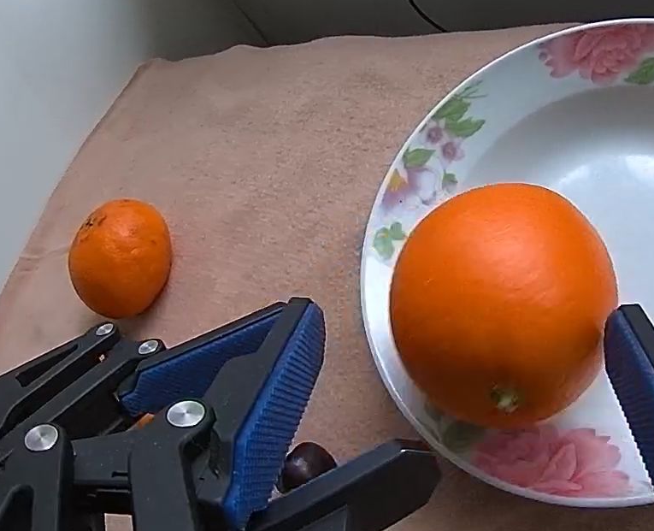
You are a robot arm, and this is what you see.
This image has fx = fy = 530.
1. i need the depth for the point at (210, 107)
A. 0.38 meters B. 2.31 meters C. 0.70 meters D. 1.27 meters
A.
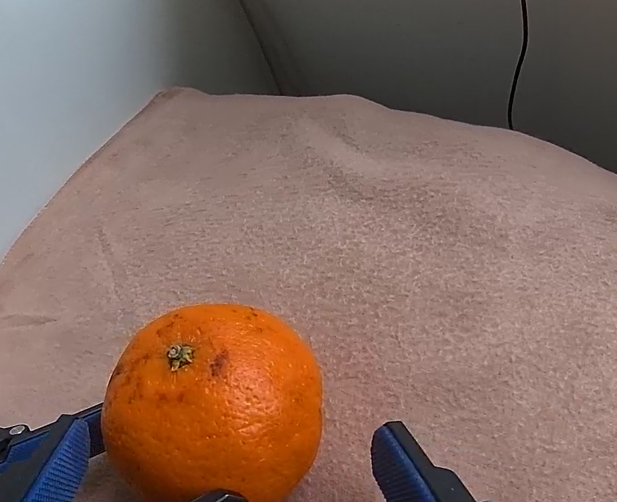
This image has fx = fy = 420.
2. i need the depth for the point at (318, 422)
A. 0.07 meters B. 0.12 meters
B.
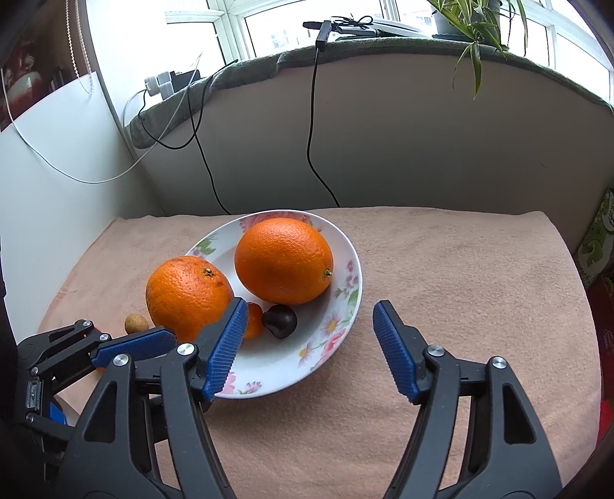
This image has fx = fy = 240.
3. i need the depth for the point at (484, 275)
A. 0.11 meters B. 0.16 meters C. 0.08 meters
B.
